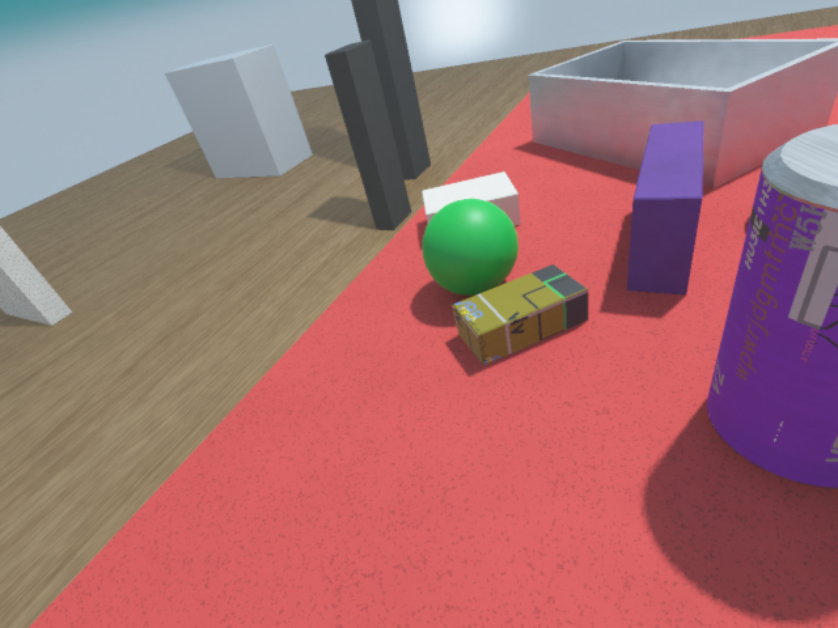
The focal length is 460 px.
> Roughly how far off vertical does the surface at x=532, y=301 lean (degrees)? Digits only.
90
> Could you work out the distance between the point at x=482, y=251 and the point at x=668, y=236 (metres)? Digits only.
0.11
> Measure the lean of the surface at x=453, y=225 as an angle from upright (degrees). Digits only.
56
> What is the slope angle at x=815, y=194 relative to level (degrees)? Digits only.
45
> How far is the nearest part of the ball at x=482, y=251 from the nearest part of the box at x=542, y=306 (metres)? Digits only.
0.01
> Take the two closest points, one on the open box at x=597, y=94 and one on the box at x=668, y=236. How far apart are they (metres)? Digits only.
0.03
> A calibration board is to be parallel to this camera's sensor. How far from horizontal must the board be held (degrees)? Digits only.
54
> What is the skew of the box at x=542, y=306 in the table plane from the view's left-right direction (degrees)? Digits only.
21
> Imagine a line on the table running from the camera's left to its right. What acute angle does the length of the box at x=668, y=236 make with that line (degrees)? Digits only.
64
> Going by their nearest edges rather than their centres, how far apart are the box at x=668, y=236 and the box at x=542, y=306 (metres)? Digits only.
0.04
